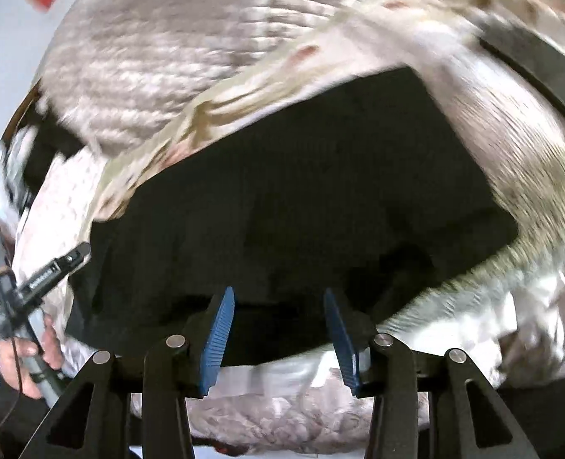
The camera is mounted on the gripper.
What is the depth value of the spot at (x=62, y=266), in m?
0.209m
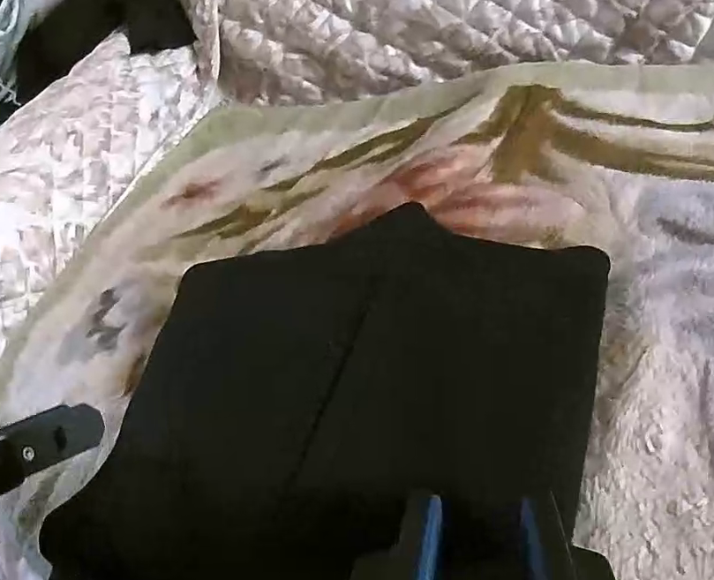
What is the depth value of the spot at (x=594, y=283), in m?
0.183m
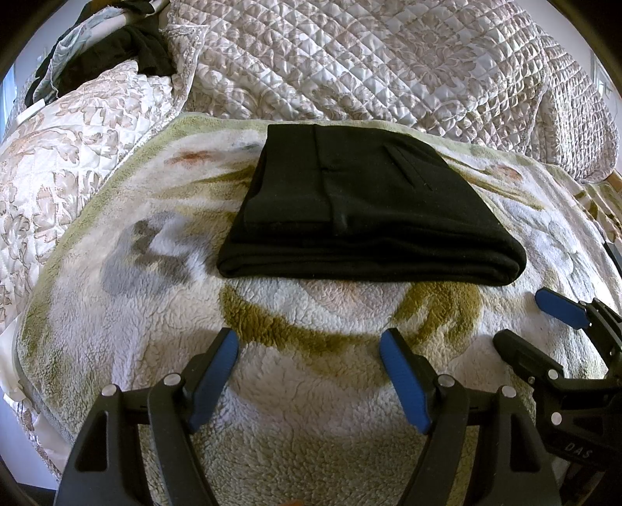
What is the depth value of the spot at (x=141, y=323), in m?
0.109m
